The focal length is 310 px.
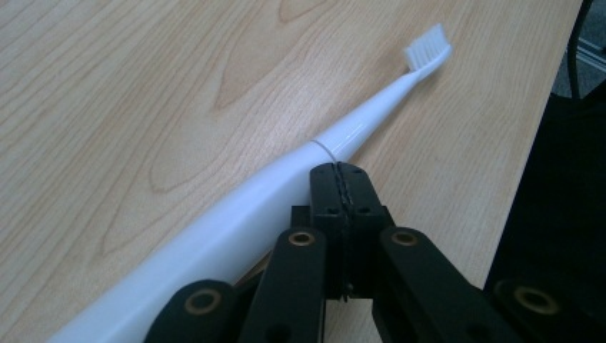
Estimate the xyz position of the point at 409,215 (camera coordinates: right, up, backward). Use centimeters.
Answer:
(4.3, -1.8, -12.5)

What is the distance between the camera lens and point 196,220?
104 mm

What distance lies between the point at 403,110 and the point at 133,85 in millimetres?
120

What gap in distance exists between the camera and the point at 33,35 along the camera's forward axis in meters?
0.137

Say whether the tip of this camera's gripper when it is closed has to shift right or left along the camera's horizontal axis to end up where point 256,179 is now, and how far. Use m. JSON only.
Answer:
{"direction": "left", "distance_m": 0.024}

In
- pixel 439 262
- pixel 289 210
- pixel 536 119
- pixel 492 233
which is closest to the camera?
pixel 439 262

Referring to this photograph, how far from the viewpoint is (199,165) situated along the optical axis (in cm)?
12.5

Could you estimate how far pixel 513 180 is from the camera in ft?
0.440

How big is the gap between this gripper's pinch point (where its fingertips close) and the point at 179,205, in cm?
5.8

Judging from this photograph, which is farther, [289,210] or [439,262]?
[289,210]

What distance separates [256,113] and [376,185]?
59 millimetres

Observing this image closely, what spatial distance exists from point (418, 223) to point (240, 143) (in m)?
0.079

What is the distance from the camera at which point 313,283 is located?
0.192 feet

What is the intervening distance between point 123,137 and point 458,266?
0.143 m

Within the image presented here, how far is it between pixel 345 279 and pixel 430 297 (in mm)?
29

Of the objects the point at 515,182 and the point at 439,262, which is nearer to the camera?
the point at 439,262

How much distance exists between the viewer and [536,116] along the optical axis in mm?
147

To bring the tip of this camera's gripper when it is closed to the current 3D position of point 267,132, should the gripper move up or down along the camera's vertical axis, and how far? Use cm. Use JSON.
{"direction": "up", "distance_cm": 2.4}

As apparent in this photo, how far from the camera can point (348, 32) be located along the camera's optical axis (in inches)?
6.04

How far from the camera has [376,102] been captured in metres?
0.134

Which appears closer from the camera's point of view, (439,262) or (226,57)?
(439,262)

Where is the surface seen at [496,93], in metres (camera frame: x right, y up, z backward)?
(0.094, 0.038, -0.149)

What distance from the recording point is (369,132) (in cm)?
13.1

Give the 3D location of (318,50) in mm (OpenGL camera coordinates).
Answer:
(7, 58, -148)

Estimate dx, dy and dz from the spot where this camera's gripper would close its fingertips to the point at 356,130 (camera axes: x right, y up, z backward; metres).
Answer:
(0.011, 0.023, -0.008)

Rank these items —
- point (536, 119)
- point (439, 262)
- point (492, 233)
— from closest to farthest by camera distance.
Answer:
point (439, 262) < point (492, 233) < point (536, 119)

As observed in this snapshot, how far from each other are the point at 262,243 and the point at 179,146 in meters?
0.060
